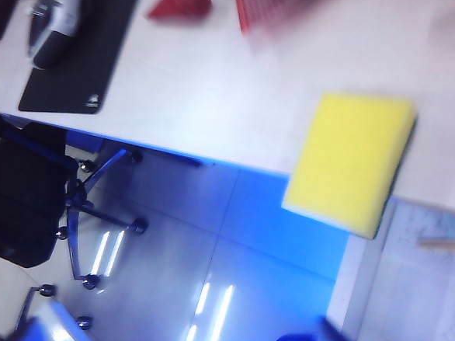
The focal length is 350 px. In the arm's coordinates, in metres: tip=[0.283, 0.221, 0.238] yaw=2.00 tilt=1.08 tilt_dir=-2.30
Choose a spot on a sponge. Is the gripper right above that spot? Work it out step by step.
Sponge: at (340, 184)
Going straight down, the gripper lands at: (418, 329)
Error right in the image ~ -0.003 m
Error up in the image ~ 0.098 m
Image right, in the arm's axes = (cos(yaw), sin(yaw)) = (cos(2.00), sin(2.00)) = (-0.416, 0.909)
Image up, in the arm's axes = (-sin(yaw), cos(yaw)) = (-0.909, -0.416)
Move = error right * image right + error up * image up = -0.003 * (-0.416, 0.909) + 0.098 * (-0.909, -0.416) = (-0.088, -0.043) m
Goal = tip + move = (0.283, 0.221) + (-0.088, -0.043) = (0.195, 0.178) m
Distance to move = sqrt((-0.088)**2 + (-0.043)**2) = 0.098 m
Lined up (within 0.02 m)? 0.098 >= 0.02, so no
